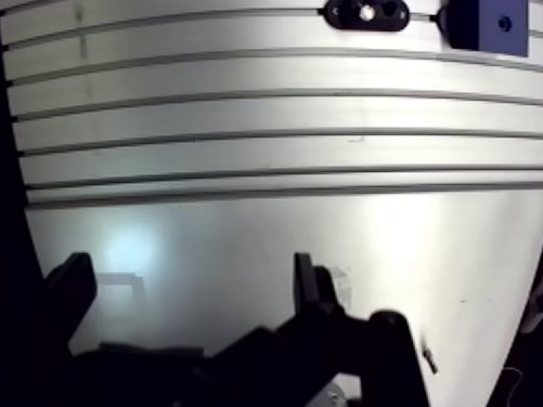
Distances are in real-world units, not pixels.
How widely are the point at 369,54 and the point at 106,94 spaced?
327 mm

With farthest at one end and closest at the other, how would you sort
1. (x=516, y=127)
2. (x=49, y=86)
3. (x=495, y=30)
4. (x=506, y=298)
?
(x=506, y=298) → (x=516, y=127) → (x=49, y=86) → (x=495, y=30)

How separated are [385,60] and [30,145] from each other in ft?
1.563

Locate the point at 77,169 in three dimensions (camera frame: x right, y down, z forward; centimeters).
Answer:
(-25.8, -4.7, 51.0)

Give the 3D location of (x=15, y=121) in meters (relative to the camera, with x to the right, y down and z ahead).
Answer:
(-0.347, -0.114, 0.480)

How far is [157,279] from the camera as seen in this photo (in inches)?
22.07

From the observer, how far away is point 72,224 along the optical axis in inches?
20.61

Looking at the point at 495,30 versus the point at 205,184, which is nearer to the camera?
the point at 495,30

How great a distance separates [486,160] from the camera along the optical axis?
0.530 metres

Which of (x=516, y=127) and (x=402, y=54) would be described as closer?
(x=402, y=54)

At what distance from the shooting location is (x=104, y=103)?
48.4cm

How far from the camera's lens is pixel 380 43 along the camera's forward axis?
0.469 m

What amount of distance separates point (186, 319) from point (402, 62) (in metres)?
0.465

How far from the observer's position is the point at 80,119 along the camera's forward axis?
0.485 meters

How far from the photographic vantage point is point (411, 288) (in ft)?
1.934

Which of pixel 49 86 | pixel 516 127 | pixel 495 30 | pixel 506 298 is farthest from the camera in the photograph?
pixel 506 298

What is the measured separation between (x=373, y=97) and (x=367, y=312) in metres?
0.314

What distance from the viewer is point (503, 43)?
1.320ft

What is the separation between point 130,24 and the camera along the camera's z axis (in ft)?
1.482

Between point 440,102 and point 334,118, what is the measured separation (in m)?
0.145

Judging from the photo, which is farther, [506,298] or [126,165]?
[506,298]

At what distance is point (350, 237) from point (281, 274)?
10.8cm

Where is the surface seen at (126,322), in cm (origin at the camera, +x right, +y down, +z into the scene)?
(-22.1, 18.0, 58.7)
